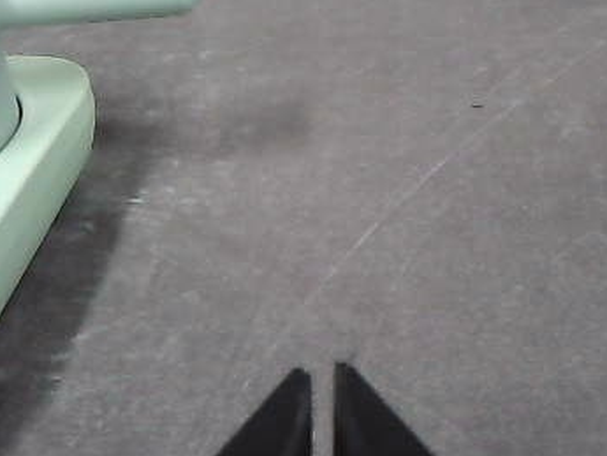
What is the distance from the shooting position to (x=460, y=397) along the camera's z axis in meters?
0.27

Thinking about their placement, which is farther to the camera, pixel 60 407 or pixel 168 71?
pixel 168 71

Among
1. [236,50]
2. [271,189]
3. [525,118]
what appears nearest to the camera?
[271,189]

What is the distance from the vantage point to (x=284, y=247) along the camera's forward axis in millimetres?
351

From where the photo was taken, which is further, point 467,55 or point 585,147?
point 467,55

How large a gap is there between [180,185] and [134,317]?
98mm

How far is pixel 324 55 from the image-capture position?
52.1 cm

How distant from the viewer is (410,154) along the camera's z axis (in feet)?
1.34

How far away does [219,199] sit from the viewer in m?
0.39

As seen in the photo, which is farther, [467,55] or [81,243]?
[467,55]

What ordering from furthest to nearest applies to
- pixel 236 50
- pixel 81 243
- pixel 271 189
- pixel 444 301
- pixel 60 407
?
pixel 236 50 > pixel 271 189 > pixel 81 243 > pixel 444 301 > pixel 60 407

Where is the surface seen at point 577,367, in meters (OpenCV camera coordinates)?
(0.097, 0.049, 0.280)

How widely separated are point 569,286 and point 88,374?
0.617ft

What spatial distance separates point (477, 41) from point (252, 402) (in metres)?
0.33

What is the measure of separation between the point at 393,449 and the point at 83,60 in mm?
495

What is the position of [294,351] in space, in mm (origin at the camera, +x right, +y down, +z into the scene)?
(-3, 46, 298)

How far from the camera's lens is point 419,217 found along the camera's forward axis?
36.2 centimetres

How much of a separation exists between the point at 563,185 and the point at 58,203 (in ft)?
0.76

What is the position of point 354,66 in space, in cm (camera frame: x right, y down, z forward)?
(3.3, -10.4, 50.4)

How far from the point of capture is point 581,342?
0.29 meters

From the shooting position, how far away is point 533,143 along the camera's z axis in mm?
408

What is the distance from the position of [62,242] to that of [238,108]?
0.474ft

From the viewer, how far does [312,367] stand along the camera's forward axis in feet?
0.95
